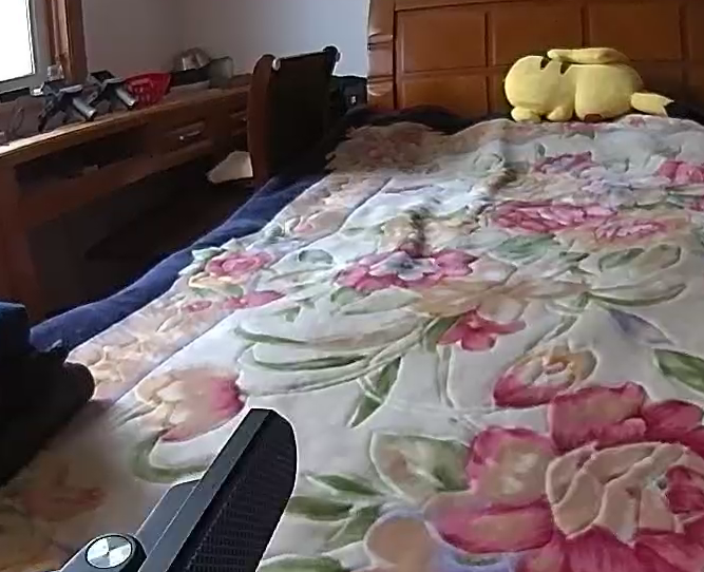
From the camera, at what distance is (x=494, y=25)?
180.9 centimetres

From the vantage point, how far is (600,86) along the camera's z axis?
159.2cm

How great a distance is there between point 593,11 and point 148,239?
1356 millimetres

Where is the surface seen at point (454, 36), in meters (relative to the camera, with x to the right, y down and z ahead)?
(0.281, -0.731, 1.853)

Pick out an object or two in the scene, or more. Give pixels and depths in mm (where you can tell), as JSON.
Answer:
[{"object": "blanket", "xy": [621, 289]}, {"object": "folded dark garment", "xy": [21, 395], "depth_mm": 528}, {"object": "yellow plush toy", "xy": [578, 83], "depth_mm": 1613}]

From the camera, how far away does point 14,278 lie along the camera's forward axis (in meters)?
1.31

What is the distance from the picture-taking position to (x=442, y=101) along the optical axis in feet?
6.23

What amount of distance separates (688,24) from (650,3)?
0.419 ft

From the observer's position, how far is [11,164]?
1.29m

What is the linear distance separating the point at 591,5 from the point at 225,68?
1.25m

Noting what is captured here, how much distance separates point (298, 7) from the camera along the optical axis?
6.806ft

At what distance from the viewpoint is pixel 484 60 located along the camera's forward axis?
1.83 m

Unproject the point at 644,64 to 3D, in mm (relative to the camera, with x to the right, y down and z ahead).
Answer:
(808, -629, 1686)

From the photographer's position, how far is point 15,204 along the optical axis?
130.9cm
